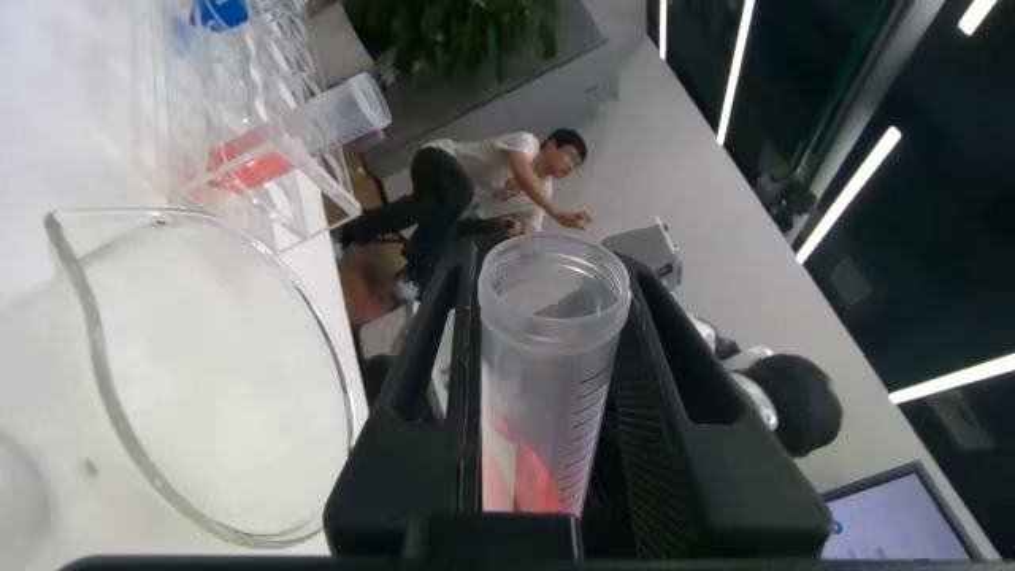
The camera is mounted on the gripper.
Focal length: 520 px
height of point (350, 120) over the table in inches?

Around 4.1 inches

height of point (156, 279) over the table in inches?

Around 0.0 inches

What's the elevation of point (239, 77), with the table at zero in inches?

Around 0.7 inches

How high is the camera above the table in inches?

Around 7.2 inches

